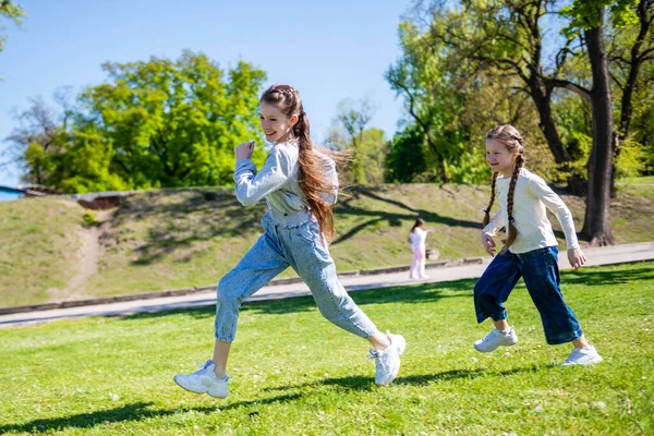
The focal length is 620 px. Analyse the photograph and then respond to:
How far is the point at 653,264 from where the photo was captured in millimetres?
15211

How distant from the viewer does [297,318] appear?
11.4 meters

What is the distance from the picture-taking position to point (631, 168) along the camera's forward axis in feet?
108

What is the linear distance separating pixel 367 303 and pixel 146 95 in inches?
1338

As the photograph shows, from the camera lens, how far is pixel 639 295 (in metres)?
9.16

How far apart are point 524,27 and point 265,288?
14700 mm

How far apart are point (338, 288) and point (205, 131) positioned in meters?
38.9

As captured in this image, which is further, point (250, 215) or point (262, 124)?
point (250, 215)

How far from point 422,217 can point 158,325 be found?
19379 millimetres

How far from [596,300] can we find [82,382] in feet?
23.3

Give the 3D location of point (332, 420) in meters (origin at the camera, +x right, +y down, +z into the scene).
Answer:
(0.04, 1.25, 3.86)

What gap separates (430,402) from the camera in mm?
4062

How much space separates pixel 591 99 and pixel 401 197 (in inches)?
454

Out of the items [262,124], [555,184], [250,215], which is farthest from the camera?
[555,184]

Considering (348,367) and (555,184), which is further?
(555,184)

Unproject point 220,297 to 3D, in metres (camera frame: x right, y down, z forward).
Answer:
(-0.74, 0.55, 4.35)

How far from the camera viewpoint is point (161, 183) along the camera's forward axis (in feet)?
140

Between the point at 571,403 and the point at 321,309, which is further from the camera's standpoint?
the point at 321,309

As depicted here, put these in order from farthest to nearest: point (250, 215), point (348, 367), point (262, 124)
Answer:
1. point (250, 215)
2. point (348, 367)
3. point (262, 124)

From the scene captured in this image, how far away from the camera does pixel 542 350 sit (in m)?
5.64

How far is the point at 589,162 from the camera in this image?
23.8 m

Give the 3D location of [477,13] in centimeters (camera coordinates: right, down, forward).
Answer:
(584, -791, 2409)

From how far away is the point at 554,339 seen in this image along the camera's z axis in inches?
191
